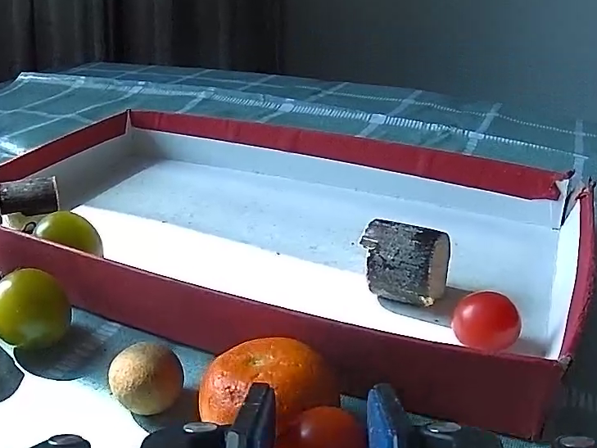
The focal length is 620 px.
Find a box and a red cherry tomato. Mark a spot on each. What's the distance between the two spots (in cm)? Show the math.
Box: at (228, 225), depth ≈ 34.4 cm
Red cherry tomato: at (488, 325), depth ≈ 23.7 cm
Difference in the image plane ≈ 12.6 cm
Depth difference = 34.4 − 23.7 = 10.7 cm
Total distance = √(difference in the image plane² + depth difference²) = √(12.6² + 10.7²) = 16.5 cm
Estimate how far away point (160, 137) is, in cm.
43.3
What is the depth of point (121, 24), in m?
1.109
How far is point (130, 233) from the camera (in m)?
0.332
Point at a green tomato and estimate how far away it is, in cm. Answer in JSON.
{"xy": [29, 302], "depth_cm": 22.7}
